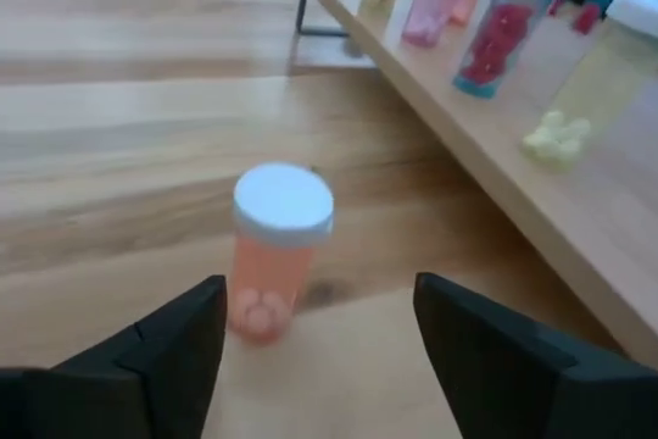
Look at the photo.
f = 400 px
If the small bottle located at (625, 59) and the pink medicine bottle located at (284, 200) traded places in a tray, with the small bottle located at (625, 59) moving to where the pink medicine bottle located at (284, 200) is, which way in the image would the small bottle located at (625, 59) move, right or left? left
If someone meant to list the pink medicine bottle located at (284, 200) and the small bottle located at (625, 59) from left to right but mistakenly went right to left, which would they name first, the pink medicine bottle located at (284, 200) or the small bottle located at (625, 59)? the small bottle
